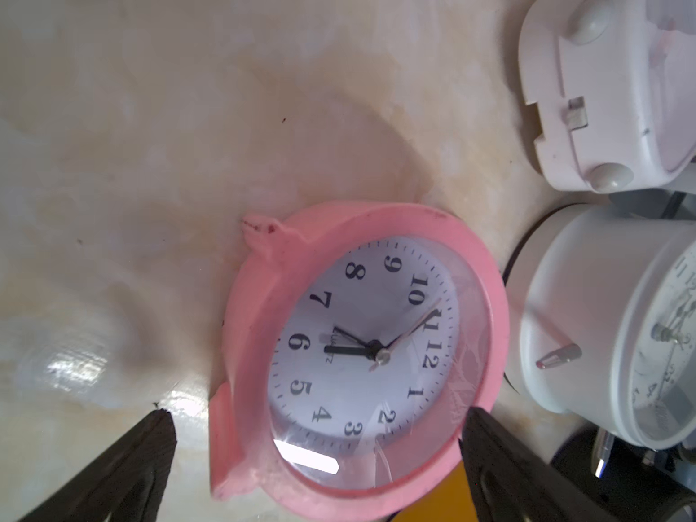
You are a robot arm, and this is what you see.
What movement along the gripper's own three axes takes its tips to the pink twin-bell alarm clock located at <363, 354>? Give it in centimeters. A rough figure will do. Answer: It needs 2 cm to the right, 1 cm up and 2 cm forward.
